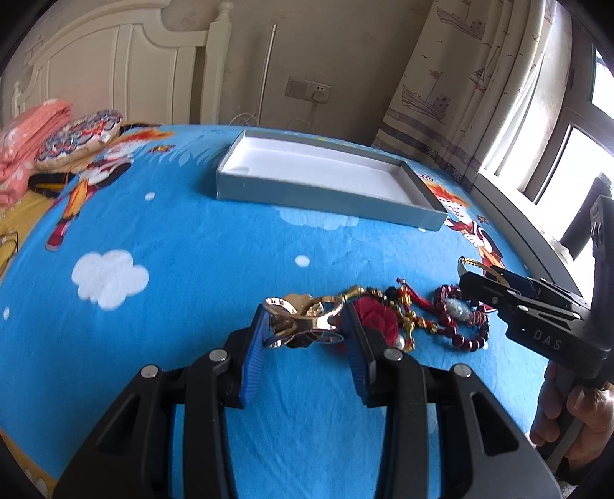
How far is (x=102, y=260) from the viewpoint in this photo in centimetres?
15.5

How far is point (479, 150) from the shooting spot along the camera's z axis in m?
0.437

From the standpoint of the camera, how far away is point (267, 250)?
207 mm

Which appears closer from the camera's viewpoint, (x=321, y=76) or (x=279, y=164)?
(x=279, y=164)

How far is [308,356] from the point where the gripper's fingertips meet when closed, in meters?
0.038

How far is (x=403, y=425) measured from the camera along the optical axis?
0.043 m

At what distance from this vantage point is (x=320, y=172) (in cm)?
33.4

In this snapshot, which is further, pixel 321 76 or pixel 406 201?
pixel 321 76

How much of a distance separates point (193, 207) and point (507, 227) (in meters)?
0.582

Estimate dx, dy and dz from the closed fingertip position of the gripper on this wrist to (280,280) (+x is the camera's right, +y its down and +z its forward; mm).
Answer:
(-20, -13, 57)

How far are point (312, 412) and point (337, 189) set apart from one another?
206 millimetres

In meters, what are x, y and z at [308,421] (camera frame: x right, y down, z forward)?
(0.001, 0.101, 0.115)

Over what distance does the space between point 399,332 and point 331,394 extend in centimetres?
7.6

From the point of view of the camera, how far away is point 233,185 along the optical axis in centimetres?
23.1

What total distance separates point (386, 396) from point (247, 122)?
0.957 meters

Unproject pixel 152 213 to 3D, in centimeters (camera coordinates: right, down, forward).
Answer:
(-16.1, -4.1, 20.9)

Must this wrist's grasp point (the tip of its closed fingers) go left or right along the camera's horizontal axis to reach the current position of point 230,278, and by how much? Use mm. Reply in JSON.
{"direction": "left", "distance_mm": 59}

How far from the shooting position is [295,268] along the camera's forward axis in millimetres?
199

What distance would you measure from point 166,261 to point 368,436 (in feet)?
0.656

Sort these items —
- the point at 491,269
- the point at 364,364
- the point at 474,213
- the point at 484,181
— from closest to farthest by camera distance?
the point at 364,364 < the point at 491,269 < the point at 474,213 < the point at 484,181

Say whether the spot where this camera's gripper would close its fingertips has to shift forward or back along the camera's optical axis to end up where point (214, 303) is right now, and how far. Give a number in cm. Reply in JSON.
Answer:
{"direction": "forward", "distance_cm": 2.9}

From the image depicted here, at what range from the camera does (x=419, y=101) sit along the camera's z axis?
0.574m

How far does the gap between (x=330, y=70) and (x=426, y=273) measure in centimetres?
91.2

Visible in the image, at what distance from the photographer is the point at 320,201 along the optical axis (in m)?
0.251

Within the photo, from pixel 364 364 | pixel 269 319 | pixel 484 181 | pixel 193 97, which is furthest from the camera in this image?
pixel 193 97

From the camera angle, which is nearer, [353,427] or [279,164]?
[353,427]

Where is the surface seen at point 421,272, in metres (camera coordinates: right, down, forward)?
(0.123, 0.021, 0.230)
